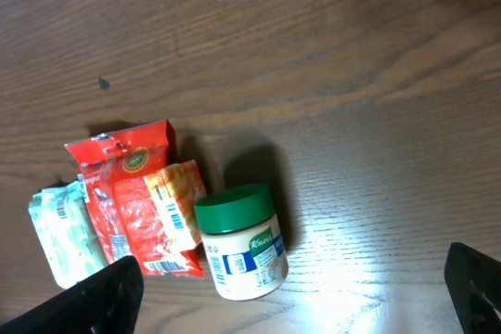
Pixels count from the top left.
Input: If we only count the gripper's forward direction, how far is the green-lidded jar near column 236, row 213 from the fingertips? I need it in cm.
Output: Around 12.3 cm.
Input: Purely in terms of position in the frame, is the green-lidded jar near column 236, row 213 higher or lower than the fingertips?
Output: Higher.
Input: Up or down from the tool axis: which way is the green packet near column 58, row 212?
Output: Down.
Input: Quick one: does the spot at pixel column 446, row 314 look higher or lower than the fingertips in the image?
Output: Lower.
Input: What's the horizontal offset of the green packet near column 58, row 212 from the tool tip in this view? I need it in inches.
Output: 10.1 in left.
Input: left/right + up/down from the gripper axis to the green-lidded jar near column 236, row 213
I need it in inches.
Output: 1.5 in left; 2.3 in down.
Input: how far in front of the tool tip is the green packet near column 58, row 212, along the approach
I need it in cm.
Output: Around 21.0 cm.
